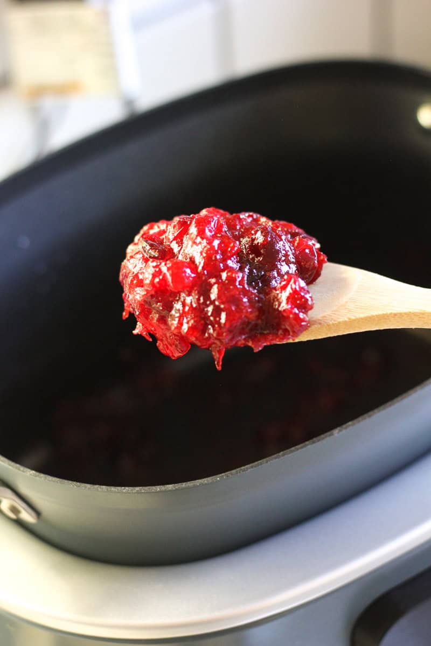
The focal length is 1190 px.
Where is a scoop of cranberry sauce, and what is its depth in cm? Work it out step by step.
Location: (220, 281)
Opposite edges: (123, 287), (319, 274)
Apparent size = sqrt((319 - 123)^2 + (287 - 274)^2) = 196 px
Real size ≈ 7.0 cm
Depth = focal length * real size / apparent size = 1190 * 7.0 / 196 = 42.5 cm
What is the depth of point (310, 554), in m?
0.409
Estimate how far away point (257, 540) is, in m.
0.422
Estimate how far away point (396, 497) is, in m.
0.423
